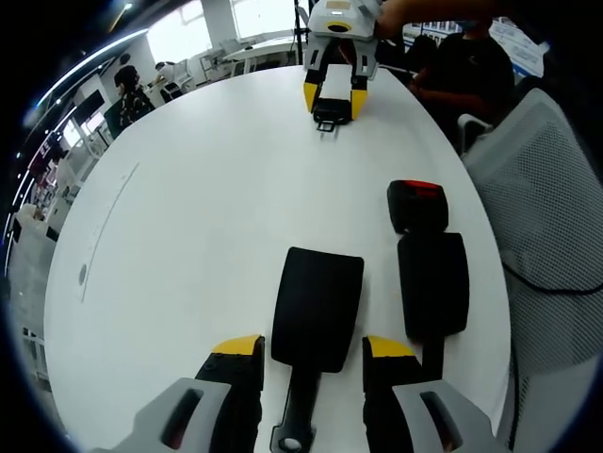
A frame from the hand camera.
**Question:** Taking the spot at (192, 321) as the reference, how far behind it is the spot at (241, 131) in depth, in centimeters? Use a full sentence.
**Answer:** The depth of the spot at (241, 131) exceeds that of the spot at (192, 321) by 11.7cm.

**Question:** If you stretched a string from the spot at (192, 321) straight to the spot at (236, 377), how long would it be, in centimeters? Use a full sentence.
**Answer:** The spot at (192, 321) and the spot at (236, 377) sit about 10.4cm from each other.

**Question:** Is the spot at (277, 411) at less than 20cm from the camera? Return a boolean.
**Answer:** true

**Question:** How far away from the viewer does the spot at (186, 161) sit, in centimeters? Use a full sentence.
**Answer:** The picture puts the spot at (186, 161) at a depth of 23.7cm.

**Question:** Depth estimate for the spot at (182, 359), please. Report lengths in centimeters. Use a full sentence.
**Answer:** The z-distance from the camera to the spot at (182, 359) is 12.2cm.

